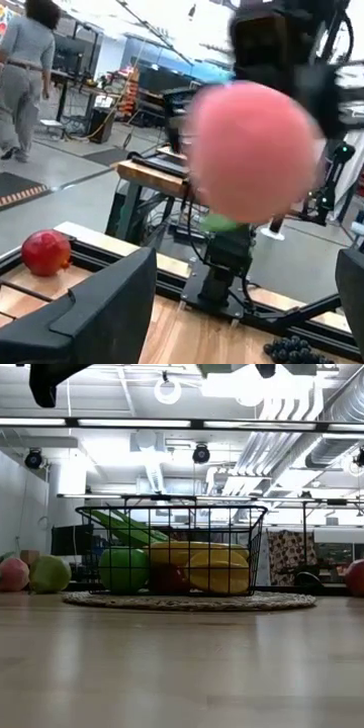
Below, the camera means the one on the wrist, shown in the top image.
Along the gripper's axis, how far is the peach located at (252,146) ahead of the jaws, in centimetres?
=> 7.8 cm more.
